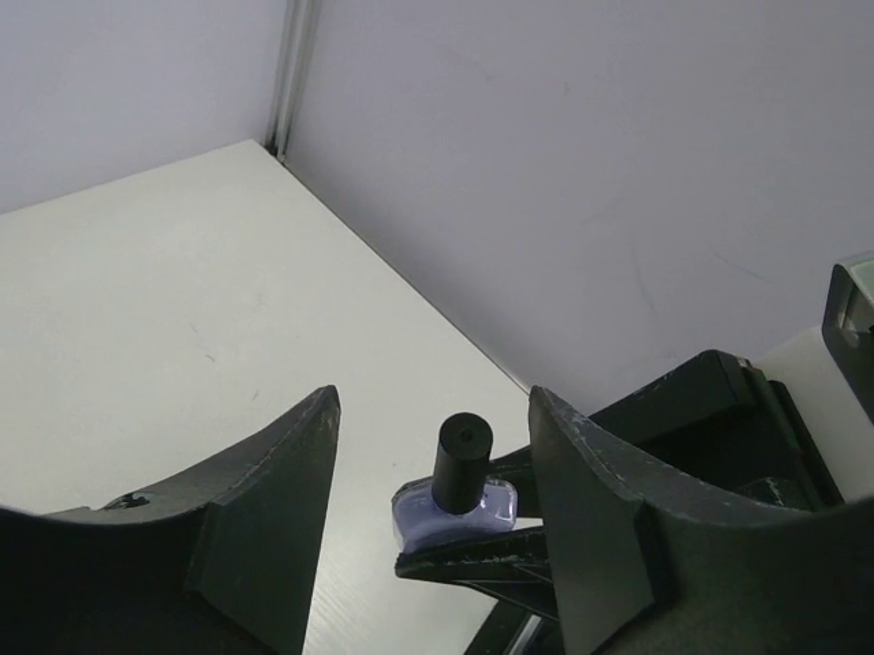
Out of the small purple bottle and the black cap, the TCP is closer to the black cap.
